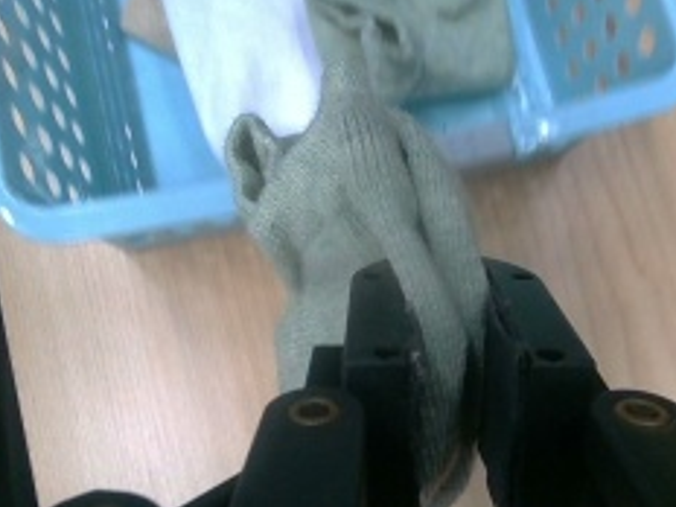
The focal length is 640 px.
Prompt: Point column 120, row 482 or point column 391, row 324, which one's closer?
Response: point column 391, row 324

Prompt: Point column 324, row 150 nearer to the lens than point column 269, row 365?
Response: yes

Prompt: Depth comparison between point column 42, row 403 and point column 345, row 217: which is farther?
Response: point column 42, row 403

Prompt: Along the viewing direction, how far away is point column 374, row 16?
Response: about 22.5 cm

